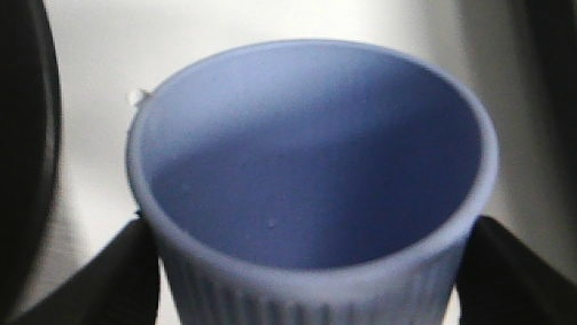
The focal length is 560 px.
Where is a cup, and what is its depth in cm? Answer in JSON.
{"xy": [312, 177], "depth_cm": 17.4}
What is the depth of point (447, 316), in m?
0.079
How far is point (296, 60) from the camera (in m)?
0.164
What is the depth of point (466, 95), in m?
0.136
